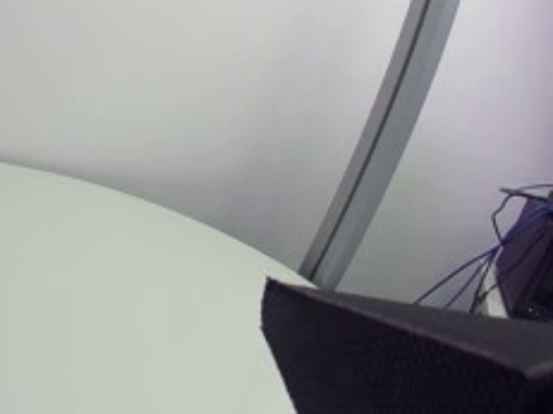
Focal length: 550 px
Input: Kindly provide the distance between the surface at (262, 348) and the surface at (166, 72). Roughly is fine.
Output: Estimated: 45 cm.
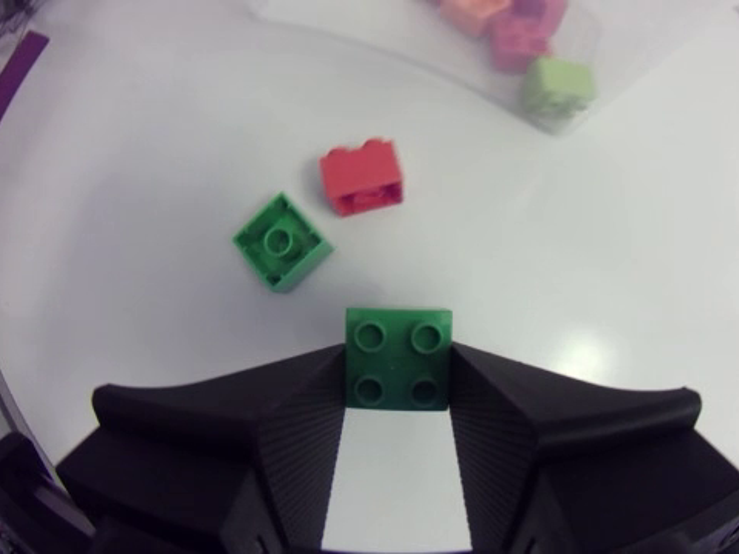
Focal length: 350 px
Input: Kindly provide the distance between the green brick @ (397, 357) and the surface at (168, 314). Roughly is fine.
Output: Estimated: 14 cm.
